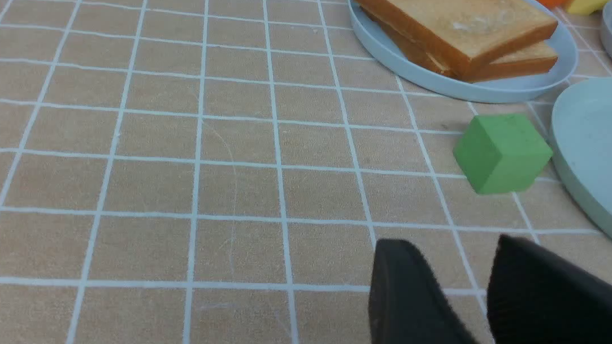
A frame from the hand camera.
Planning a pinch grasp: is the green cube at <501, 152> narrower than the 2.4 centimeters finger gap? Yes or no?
No.
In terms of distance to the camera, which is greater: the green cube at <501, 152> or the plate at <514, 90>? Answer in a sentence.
For the green cube at <501, 152> versus the plate at <514, 90>, the deeper object is the plate.
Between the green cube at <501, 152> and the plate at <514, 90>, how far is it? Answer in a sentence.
From the plate at <514, 90> to the green cube at <501, 152> it is 0.095 meters.
